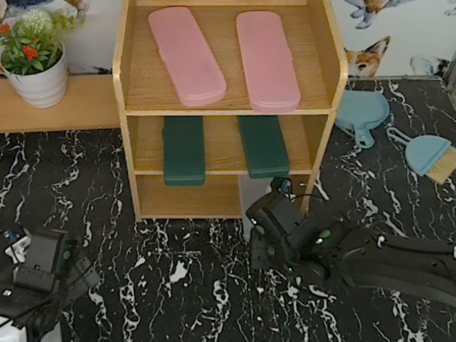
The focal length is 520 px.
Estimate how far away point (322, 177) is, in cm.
107.2
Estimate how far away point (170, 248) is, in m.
0.969
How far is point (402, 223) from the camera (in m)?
0.999
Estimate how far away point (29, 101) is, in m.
1.094
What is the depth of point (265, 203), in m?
0.740
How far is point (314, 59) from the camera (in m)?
0.827
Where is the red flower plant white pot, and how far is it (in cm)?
(33, 55), 99.2 cm
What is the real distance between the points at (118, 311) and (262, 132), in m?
0.398
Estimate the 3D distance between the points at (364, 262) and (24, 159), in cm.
75.2
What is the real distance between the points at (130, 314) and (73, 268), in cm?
17.1
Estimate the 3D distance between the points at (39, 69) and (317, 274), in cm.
63.8
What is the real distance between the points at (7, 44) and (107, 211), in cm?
37.6
